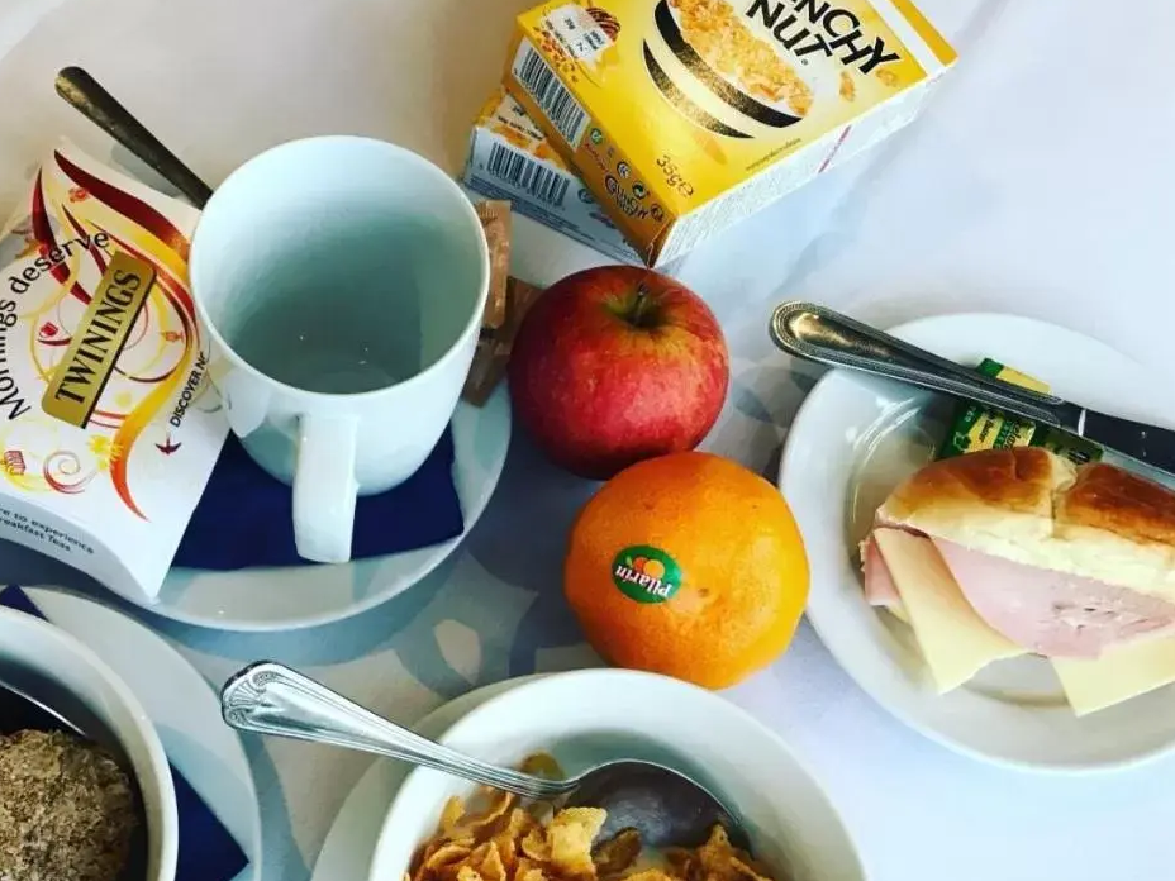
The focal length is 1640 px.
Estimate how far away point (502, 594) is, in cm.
52.7
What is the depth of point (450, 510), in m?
0.496
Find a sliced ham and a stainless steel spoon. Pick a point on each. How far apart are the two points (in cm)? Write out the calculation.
Sliced ham: pixel (1040, 601), depth ≈ 50.5 cm
Stainless steel spoon: pixel (381, 736), depth ≈ 43.5 cm
Offset across the image ≈ 20.3 cm
Depth offset = 50.5 - 43.5 = 7.0 cm
Total distance = √(offset across the image² + depth offset²) = √(20.3² + 7.0²) = 21.5 cm
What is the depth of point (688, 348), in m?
0.498
